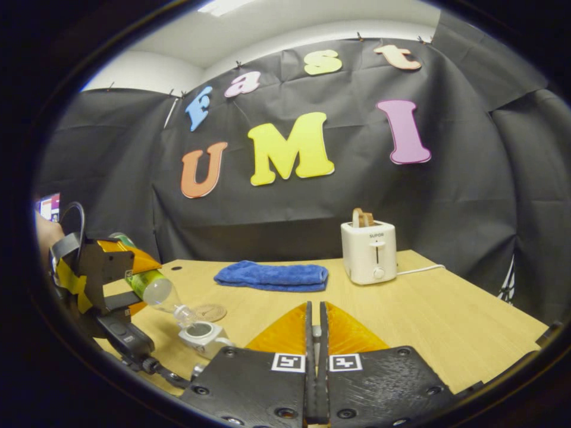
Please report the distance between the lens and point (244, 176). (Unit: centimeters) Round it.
81 cm
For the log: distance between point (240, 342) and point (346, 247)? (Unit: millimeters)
400 mm
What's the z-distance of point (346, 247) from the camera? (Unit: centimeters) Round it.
52 cm
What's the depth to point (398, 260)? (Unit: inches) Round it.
21 in
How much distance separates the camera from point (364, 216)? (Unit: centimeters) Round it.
50 cm
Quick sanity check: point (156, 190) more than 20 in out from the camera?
Yes
